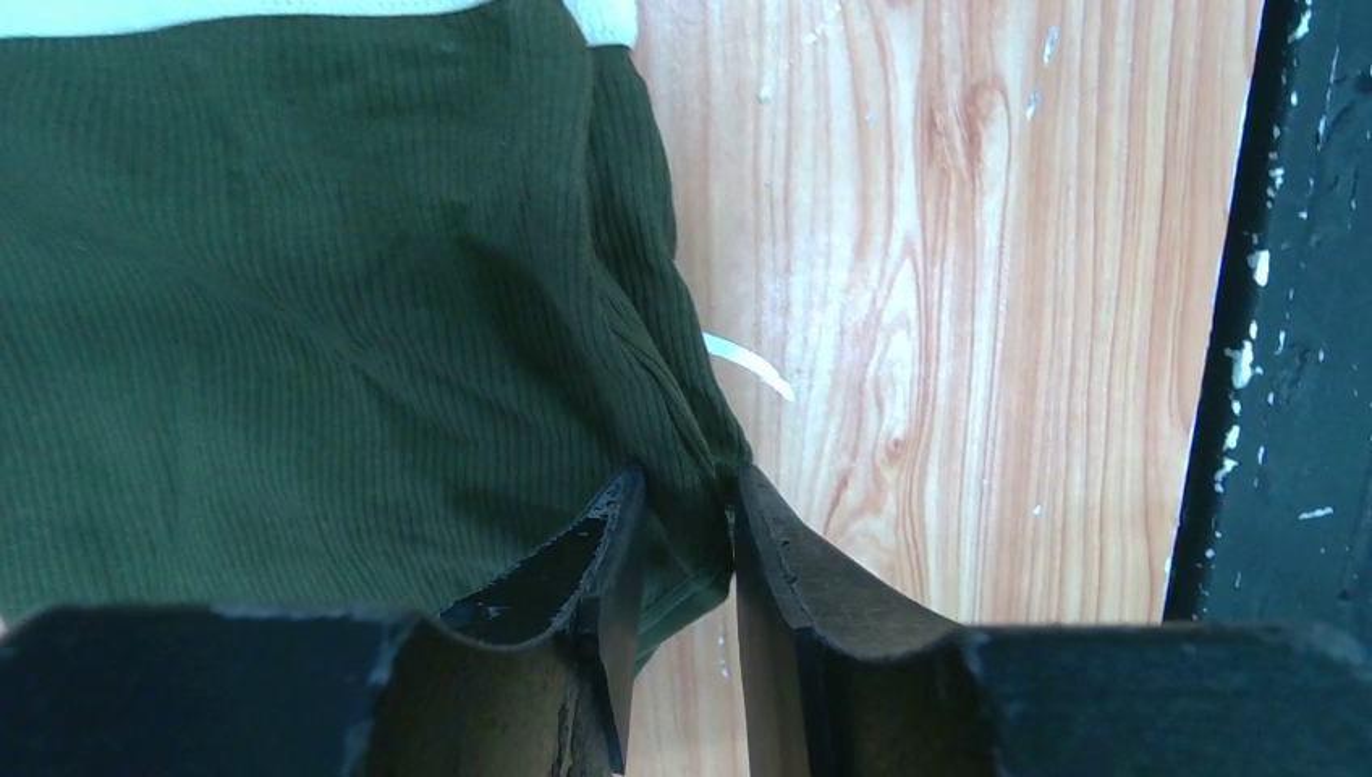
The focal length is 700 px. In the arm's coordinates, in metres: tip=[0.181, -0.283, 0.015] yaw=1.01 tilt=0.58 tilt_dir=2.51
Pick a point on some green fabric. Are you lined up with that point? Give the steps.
Green fabric: at (350, 327)
Going straight down, the gripper lands at: (692, 477)
Error right in the image ≈ -0.067 m
Error up in the image ≈ 0.033 m
Image right, in the arm's axes = (cos(yaw), sin(yaw)) = (cos(1.01), sin(1.01)) = (0.532, 0.847)
Image up, in the arm's axes = (-sin(yaw), cos(yaw)) = (-0.847, 0.532)
Move = error right · image right + error up · image up = -0.067 · (0.532, 0.847) + 0.033 · (-0.847, 0.532) = (-0.064, -0.039) m
Goal = tip + move = (0.181, -0.283) + (-0.064, -0.039) = (0.117, -0.322) m
Distance to move = √((-0.064)² + (-0.039)²) = 0.075 m
Lined up (within 0.02 m)? 0.075 ≥ 0.02, so no
